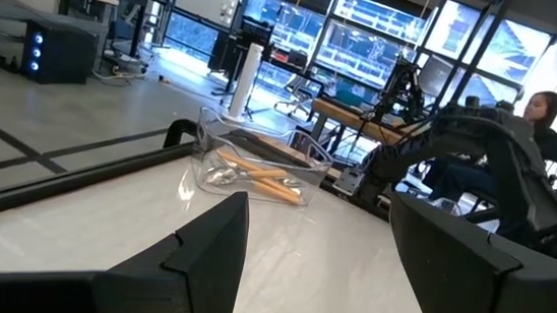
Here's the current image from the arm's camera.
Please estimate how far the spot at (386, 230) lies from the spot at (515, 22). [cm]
approximately 426.3 cm
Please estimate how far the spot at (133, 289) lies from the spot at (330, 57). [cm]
approximately 454.5 cm
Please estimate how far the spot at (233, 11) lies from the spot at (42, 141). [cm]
approximately 330.5 cm
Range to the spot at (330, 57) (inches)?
approximately 170.4 in
